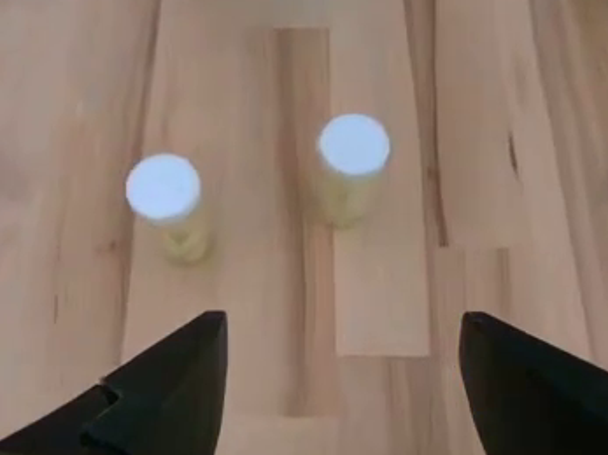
- Is the claim 'the white-capped bottle seen at (163, 181) is not on the right side of the photo' correct? Format: JSON
- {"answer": "yes"}
- If this image were projected onto a see-through screen, is the white-capped bottle seen at (163, 181) on the right or left for viewers on the projector's side? Format: JSON
- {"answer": "left"}
